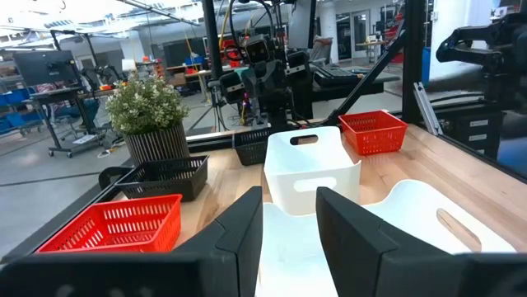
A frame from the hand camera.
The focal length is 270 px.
the red basket at pixel [134, 225] distance (gripper tips):
45 centimetres
the white basket at pixel [293, 178] side relative to gripper (left/right):
right
the white basket at pixel [293, 178] depth (from camera):
38 centimetres
